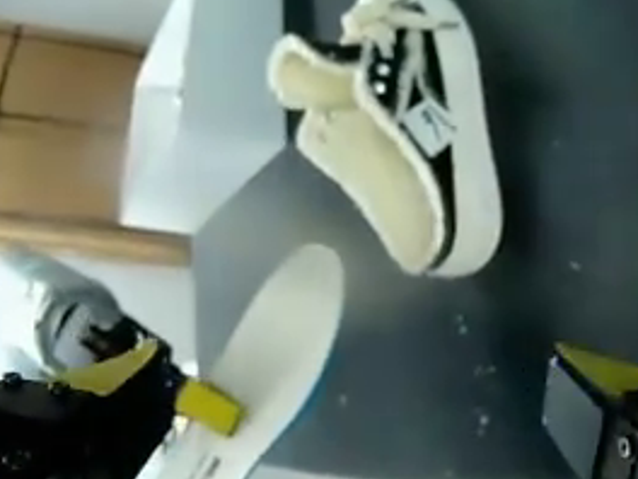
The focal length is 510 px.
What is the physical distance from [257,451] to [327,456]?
0.839 feet

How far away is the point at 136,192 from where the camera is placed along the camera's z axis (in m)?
0.74

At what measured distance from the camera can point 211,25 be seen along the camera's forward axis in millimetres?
619

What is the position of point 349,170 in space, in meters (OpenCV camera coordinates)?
(0.022, -0.049, 0.363)

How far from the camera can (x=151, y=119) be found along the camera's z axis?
896 mm

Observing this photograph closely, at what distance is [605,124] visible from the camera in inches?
10.43

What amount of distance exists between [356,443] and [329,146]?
277mm

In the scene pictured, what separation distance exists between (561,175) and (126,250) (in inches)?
58.64

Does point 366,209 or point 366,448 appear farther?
point 366,448

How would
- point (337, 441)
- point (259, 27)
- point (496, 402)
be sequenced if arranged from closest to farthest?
point (496, 402), point (337, 441), point (259, 27)

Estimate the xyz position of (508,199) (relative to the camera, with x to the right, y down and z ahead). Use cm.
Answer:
(12.9, -2.5, 33.0)

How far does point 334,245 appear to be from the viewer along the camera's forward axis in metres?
0.52

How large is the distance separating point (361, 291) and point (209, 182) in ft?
1.13

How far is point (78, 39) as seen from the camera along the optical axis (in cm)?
163.6

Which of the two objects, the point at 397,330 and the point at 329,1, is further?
the point at 329,1

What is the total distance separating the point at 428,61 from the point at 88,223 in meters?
1.41

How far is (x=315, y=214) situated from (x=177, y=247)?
1.19 meters

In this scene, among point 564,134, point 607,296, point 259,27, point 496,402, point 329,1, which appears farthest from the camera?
point 259,27

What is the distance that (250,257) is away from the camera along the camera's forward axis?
697mm

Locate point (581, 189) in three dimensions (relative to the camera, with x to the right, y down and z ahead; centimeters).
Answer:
(15.9, -2.7, 28.0)

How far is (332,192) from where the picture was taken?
528 mm

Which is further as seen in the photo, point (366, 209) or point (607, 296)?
point (366, 209)

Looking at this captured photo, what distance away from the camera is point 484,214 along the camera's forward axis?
32.6 centimetres
